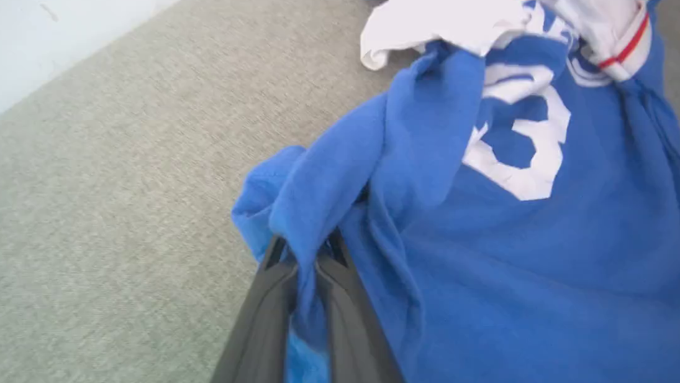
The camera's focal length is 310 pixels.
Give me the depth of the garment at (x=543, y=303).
It's roughly 13.0 centimeters from the lens.

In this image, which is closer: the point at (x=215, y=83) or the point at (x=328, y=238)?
the point at (x=328, y=238)

